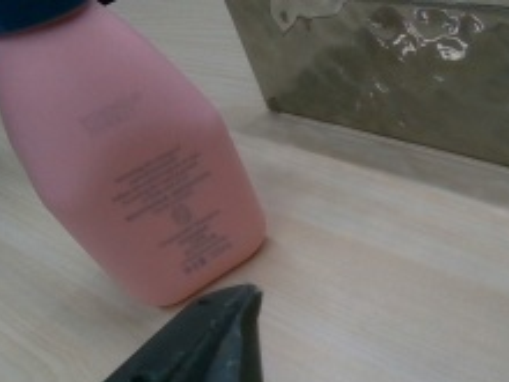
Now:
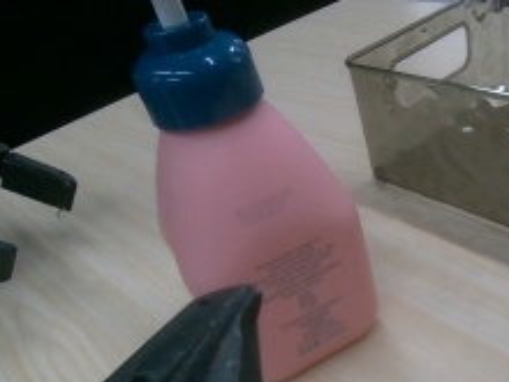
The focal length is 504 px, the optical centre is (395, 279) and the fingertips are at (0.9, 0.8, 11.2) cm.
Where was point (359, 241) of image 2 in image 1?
[229, 151]
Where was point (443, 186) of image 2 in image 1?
[332, 107]
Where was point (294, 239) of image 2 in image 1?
[153, 148]
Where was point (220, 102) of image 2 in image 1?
[44, 2]
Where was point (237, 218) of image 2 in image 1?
[82, 126]
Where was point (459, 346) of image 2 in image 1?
[348, 252]
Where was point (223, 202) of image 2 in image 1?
[64, 110]
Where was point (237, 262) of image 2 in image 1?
[92, 175]
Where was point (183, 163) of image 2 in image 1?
[12, 69]
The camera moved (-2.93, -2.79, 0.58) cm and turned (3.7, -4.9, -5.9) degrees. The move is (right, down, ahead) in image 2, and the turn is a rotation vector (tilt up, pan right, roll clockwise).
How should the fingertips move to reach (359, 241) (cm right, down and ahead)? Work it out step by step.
Match in image 1: (229, 151)
Lens distortion: small
Without the rotation = (229, 151) rotated by (-3.7, 4.9, 5.9) degrees = (289, 174)
Disparity in x = 289 − 359 = -70 px
Pixels from centre = 289 − 395 = -106 px
Depth = (focal length × move right − pixels from centre × move ahead) ÷ disparity = (504 × (-2.93) − (-106) × 0.58) ÷ (-70) = (-1476.72 − (-61.48)) ÷ (-70) = -1415.24 ÷ (-70) = 20.2 cm
Right of the camera = (x − centre x) × depth ÷ focal length = (359 − 395) × 20.2 ÷ 504 = -1.4 cm
Down from the camera = (y − centre y) × depth ÷ focal length = (241 − 279) × 20.2 ÷ 504 = -1.5 cm
From the fingertips = (right, down, depth) − fingertips = (-1.4, -1.5, 20.2) − (0.9, 0.8, 11.2) = (-2.3, -2.3, 9.0) cm
Between the fingers? no
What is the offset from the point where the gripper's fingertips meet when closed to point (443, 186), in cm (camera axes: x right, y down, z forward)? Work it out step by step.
Match in image 1: (332, 107)
Lens distortion: small
Without the rotation = (332, 107) rotated by (-3.7, 4.9, 5.9) degrees = (392, 140)
Disparity in x = 392 − 443 = -51 px
Pixels from centre = 392 − 395 = -3 px
Depth = (focal length × move right − pixels from centre × move ahead) ÷ disparity = (504 × (-2.93) − (-3) × 0.58) ÷ (-51) = (-1476.72 − (-1.74)) ÷ (-51) = -1474.98 ÷ (-51) = 28.9 cm
Right of the camera = (x − centre x) × depth ÷ focal length = (443 − 395) × 28.9 ÷ 504 = 2.8 cm
Down from the camera = (y − centre y) × depth ÷ focal length = (186 − 279) × 28.9 ÷ 504 = -5.3 cm
From the fingertips = (right, down, depth) − fingertips = (2.8, -5.3, 28.9) − (0.9, 0.8, 11.2) = (1.9, -6.1, 17.7) cm
Between the fingers? no
